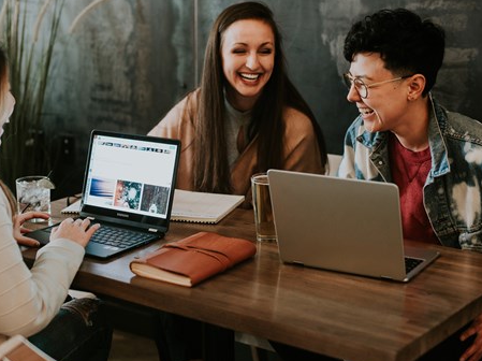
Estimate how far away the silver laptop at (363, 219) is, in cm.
185.4
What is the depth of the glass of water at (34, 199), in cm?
240.8
